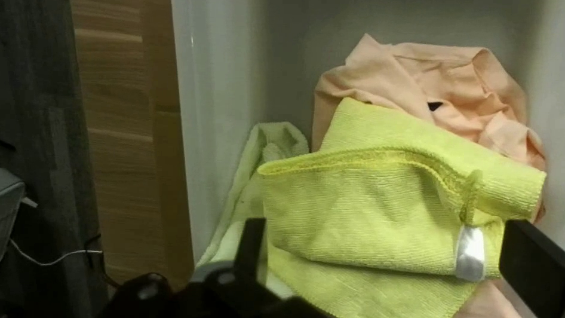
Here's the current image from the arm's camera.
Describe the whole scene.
A white container holds several soft cloths, including a bright yellow one in front of a peach one and a pale green one at the left. Dark gripper fingers reach in from the bottom and right edges. Outside the container on the left are a wooden surface, a dark floor and a thin white cable.
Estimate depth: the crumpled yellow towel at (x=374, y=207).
286 mm
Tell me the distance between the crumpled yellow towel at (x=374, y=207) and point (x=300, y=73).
141 mm
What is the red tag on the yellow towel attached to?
The tag is white, not red; it's on the towel's edge.
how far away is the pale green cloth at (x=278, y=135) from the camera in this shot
380 mm
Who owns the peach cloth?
Can't tell from the photo.
